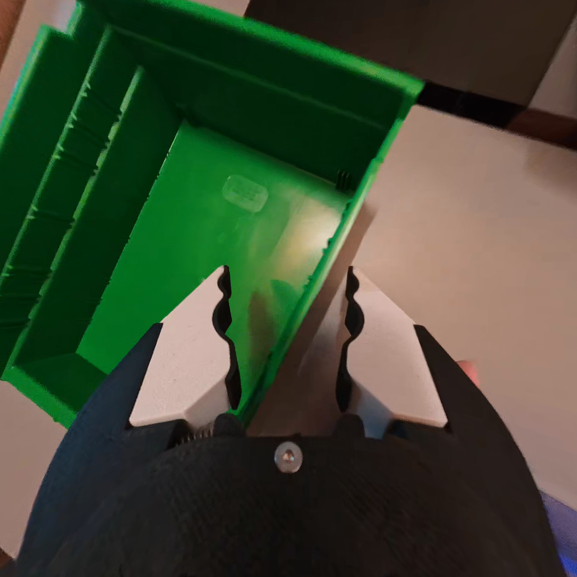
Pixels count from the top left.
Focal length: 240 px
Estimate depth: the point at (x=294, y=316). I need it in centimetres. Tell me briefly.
The depth is 12.1 cm.
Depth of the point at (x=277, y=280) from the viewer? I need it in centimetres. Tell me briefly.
The depth is 21.5 cm.
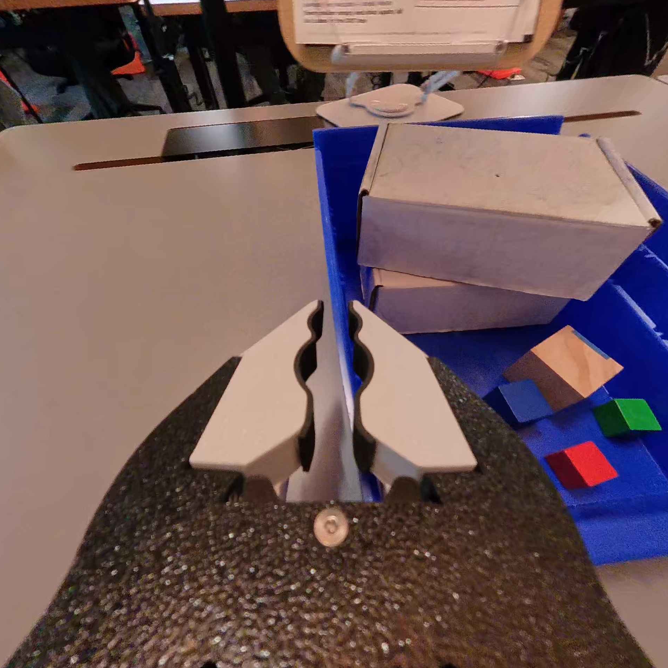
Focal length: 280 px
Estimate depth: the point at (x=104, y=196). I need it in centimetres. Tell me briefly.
The depth is 35.9 cm.
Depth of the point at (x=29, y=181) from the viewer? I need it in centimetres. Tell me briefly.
The depth is 38.0 cm.
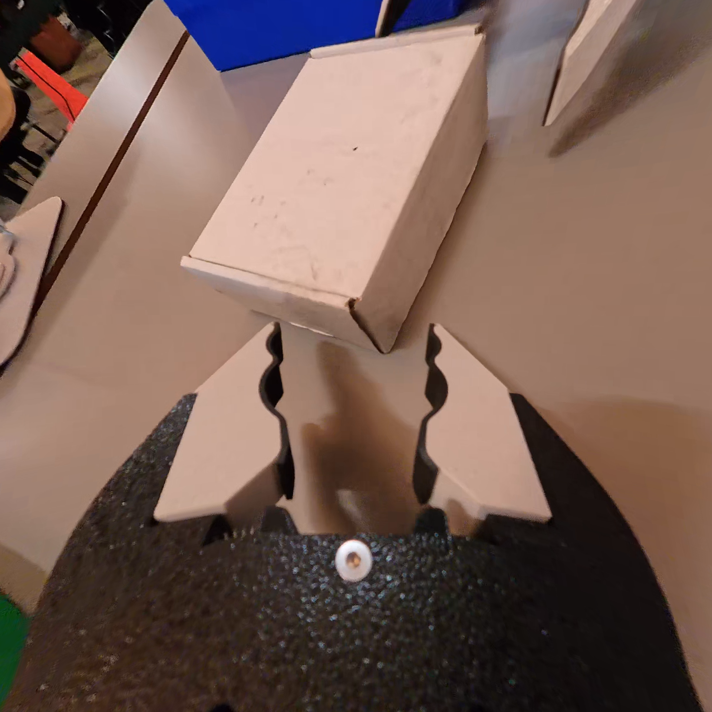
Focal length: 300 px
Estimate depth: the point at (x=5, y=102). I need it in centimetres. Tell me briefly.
The depth is 24.5 cm.
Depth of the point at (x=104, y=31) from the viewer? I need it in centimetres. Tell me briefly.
The depth is 149.7 cm.
